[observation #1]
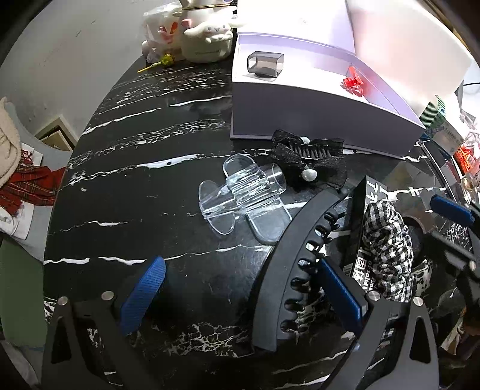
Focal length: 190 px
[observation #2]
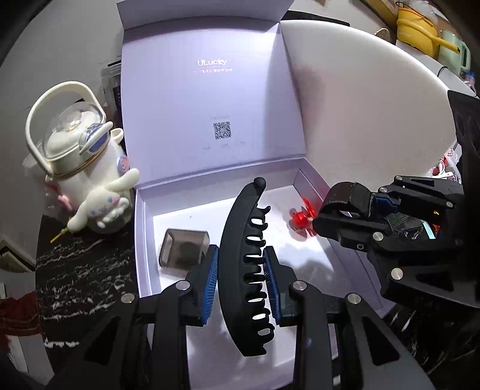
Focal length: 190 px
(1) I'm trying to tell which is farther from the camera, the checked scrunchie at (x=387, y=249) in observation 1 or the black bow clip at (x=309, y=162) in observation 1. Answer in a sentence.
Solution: The black bow clip is more distant.
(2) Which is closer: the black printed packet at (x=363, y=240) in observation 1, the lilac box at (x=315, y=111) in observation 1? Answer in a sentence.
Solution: The black printed packet is in front.
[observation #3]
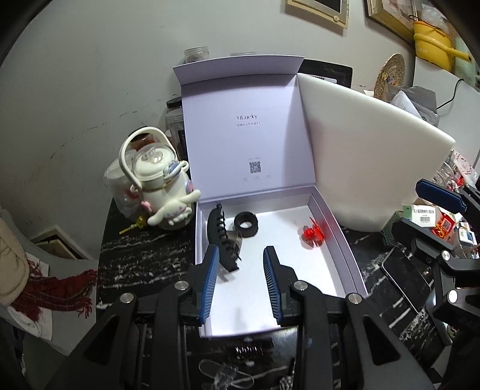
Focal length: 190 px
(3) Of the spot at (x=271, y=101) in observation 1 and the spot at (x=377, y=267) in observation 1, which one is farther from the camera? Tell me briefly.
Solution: The spot at (x=271, y=101) in observation 1.
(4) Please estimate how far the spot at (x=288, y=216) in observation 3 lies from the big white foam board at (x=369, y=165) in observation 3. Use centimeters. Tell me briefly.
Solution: About 18.1 centimetres.
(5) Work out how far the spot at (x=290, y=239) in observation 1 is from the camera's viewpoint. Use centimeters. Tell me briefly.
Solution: 10.7 centimetres, roughly.
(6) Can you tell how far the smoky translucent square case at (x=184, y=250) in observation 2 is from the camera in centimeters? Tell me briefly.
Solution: 16.9 centimetres, roughly.
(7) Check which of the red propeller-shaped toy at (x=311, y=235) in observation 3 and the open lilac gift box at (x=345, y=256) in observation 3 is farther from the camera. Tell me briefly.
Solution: The red propeller-shaped toy.
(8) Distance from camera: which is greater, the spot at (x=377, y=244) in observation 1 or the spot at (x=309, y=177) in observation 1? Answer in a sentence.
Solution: I'd go with the spot at (x=309, y=177) in observation 1.
